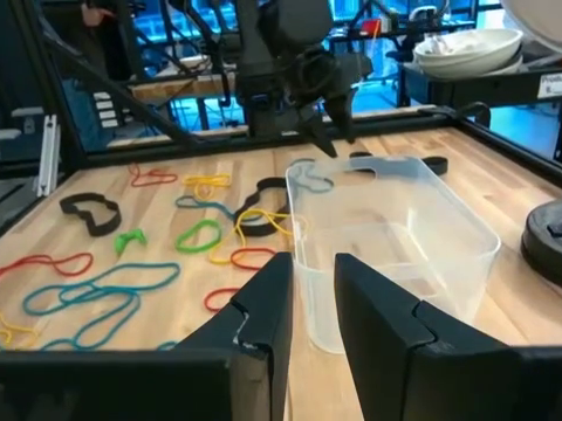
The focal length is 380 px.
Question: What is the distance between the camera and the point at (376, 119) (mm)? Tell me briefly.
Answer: The distance from the camera to the point at (376, 119) is 771 mm.

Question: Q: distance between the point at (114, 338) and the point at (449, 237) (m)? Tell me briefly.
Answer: Between the point at (114, 338) and the point at (449, 237), the distance is 0.294 m.

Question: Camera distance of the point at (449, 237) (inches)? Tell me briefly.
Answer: The depth of the point at (449, 237) is 12.8 in.

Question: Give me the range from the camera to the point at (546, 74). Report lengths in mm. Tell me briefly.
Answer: Along the camera's viewing axis, the point at (546, 74) is 1154 mm out.

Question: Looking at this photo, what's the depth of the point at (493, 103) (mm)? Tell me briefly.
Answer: The point at (493, 103) has a depth from the camera of 1199 mm.

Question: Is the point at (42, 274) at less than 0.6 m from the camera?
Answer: yes

